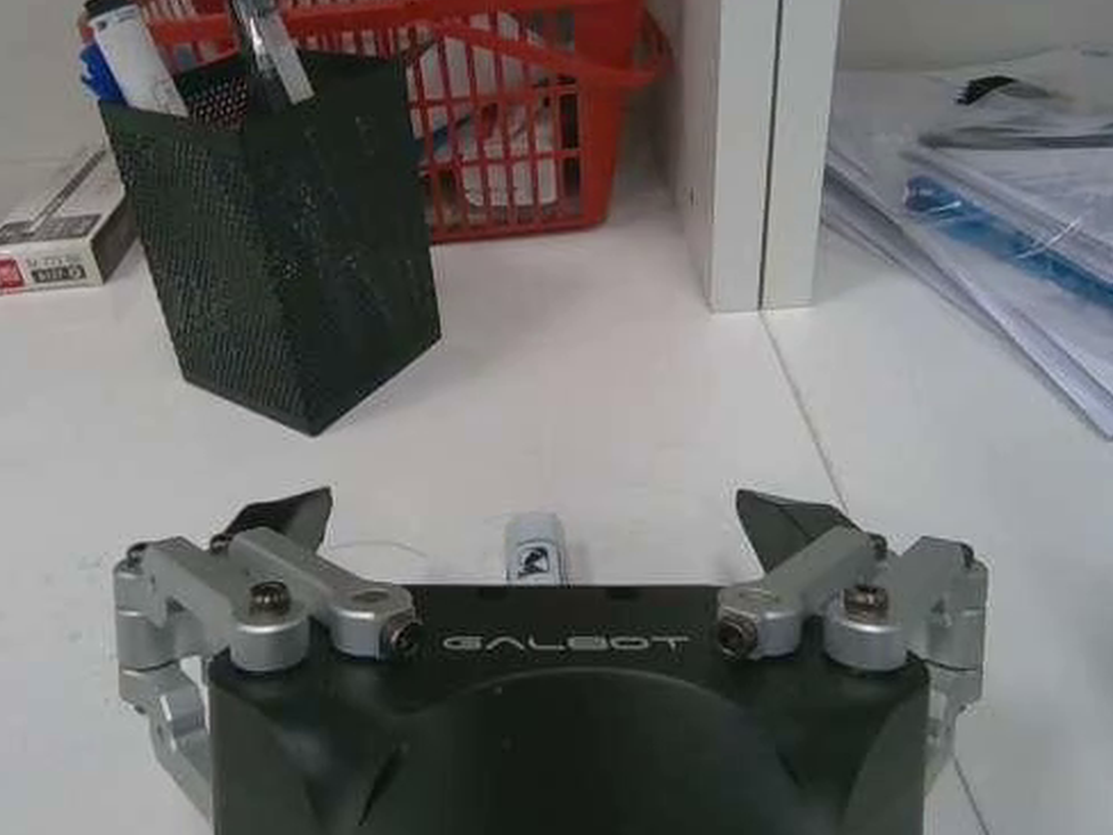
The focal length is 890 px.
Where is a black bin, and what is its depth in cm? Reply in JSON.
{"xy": [281, 222], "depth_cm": 27.2}
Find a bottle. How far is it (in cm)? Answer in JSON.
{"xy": [119, 28], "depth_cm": 26.4}
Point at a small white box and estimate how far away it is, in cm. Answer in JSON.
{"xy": [69, 233], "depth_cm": 41.1}
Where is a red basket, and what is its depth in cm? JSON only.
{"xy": [518, 23], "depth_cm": 35.6}
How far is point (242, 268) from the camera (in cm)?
28.2
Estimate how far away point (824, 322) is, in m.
0.333
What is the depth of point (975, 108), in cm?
40.0
